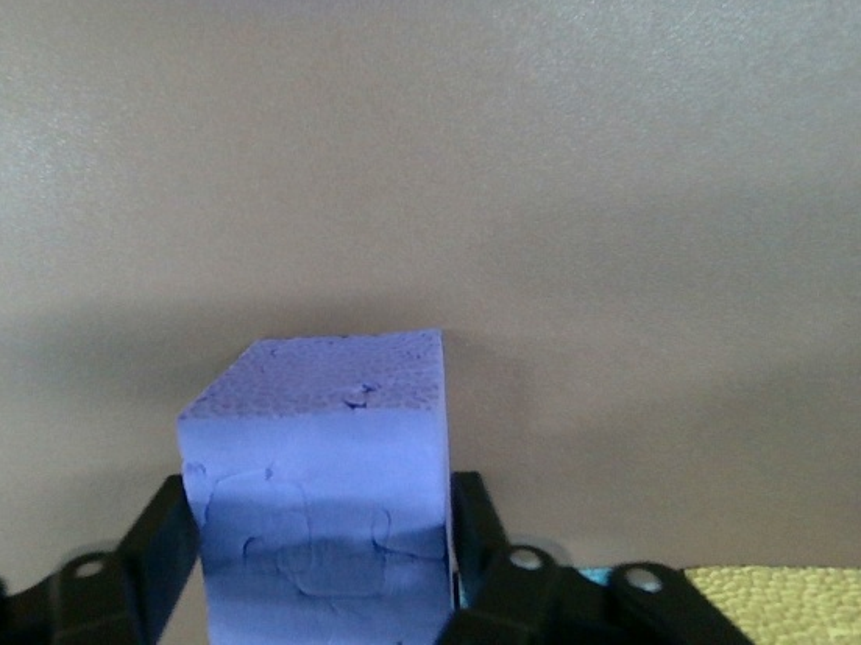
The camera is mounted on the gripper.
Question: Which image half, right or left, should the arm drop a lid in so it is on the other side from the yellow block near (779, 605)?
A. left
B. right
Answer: A.

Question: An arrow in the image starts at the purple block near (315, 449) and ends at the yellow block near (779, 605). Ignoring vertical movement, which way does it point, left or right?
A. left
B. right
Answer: B.

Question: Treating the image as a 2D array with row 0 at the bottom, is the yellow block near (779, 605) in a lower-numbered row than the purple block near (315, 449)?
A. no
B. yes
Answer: B.

